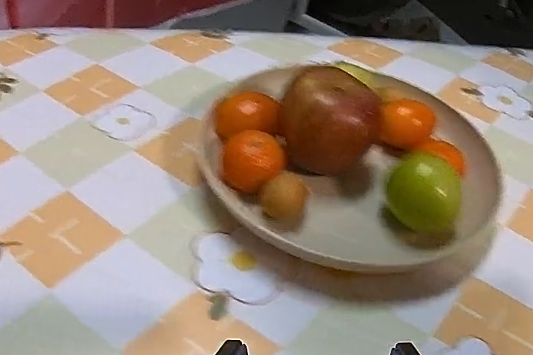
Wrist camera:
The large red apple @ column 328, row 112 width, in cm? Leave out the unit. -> 5.8
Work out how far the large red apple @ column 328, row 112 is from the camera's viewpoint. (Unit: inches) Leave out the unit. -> 12.5
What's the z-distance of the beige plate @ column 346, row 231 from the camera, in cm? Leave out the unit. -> 32.9
